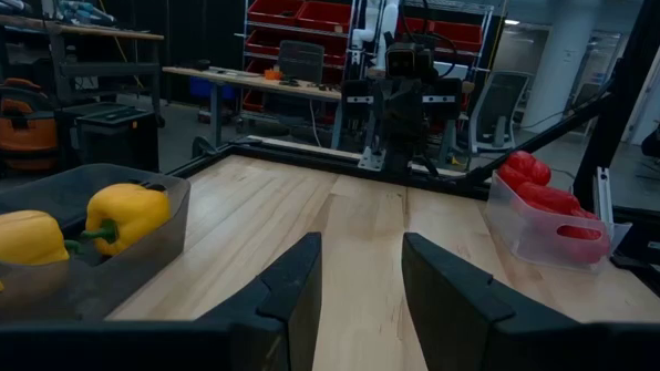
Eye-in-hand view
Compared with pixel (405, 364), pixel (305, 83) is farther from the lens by 9.5 ft.
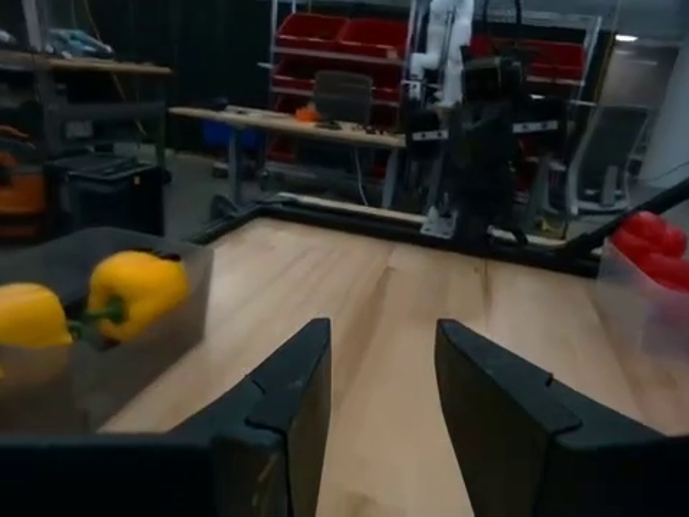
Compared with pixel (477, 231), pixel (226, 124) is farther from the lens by 8.3 ft.
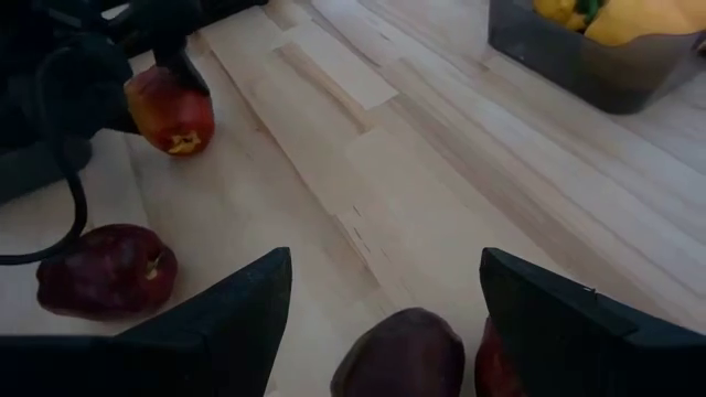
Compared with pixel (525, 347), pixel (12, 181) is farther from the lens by 0.8 ft.
